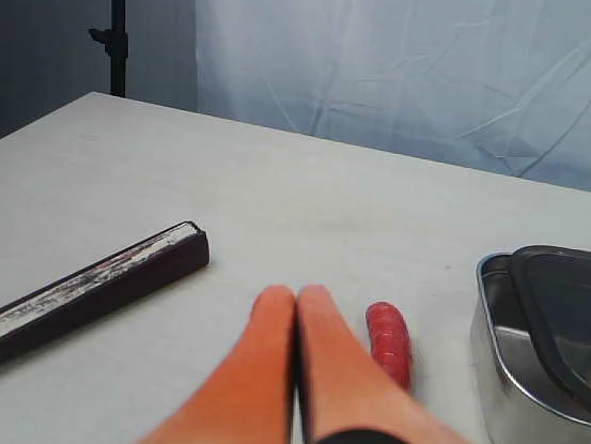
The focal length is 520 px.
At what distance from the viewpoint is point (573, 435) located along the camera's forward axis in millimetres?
297

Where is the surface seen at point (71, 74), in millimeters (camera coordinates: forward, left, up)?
(863, 374, 246)

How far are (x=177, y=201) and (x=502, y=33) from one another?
443 mm

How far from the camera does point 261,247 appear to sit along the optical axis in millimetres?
474

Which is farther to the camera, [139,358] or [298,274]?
[298,274]

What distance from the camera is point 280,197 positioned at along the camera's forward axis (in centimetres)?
55.3

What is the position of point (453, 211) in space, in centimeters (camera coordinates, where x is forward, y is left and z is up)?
(57.7, -17.2, 1.2)

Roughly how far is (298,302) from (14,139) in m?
0.58

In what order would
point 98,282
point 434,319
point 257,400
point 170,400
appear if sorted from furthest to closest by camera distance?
point 434,319 → point 98,282 → point 170,400 → point 257,400

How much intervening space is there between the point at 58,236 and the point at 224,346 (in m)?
0.19

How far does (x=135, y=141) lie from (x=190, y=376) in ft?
1.16

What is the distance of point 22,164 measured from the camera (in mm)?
544

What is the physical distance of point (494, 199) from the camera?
0.61 meters

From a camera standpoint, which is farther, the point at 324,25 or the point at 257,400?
the point at 324,25

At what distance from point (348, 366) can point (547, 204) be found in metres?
0.60

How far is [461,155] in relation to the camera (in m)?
0.73

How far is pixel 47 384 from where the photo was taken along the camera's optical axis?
1.081 ft

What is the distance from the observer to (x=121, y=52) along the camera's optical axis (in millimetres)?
759

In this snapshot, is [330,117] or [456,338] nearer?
[456,338]

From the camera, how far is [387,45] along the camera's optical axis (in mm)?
677

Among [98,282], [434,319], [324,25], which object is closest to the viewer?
[98,282]

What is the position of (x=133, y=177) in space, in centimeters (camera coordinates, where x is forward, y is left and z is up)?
(55.0, 17.1, 4.7)

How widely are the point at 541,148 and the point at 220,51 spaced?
0.46m
